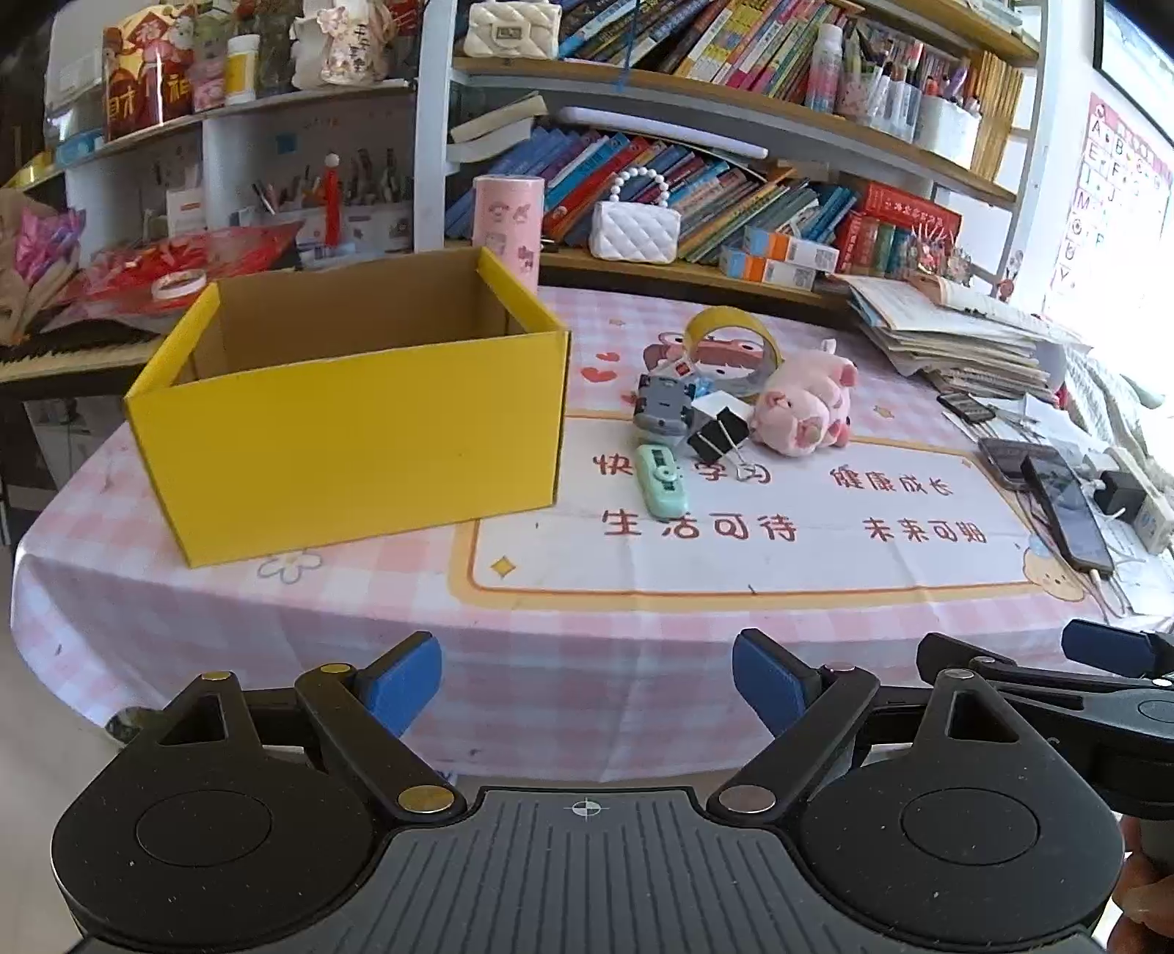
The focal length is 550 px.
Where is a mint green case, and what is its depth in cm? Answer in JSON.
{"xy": [662, 481], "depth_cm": 36.3}
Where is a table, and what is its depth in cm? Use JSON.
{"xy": [514, 661], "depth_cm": 28.7}
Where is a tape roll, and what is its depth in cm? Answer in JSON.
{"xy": [728, 349], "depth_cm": 61.8}
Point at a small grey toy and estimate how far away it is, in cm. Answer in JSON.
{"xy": [665, 402], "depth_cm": 39.8}
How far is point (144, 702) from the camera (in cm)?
36.9
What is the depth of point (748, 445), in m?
0.448
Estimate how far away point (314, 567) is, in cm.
28.8
